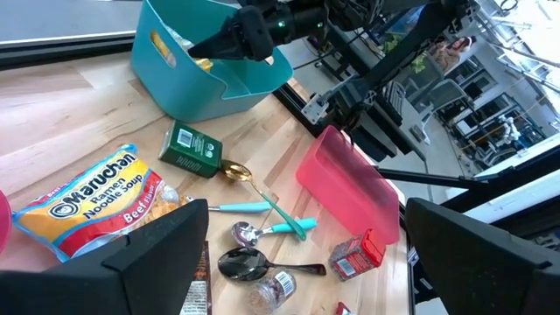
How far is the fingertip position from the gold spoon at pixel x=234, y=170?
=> 35.4 cm.
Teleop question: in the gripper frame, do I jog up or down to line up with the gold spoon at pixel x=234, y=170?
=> Down.
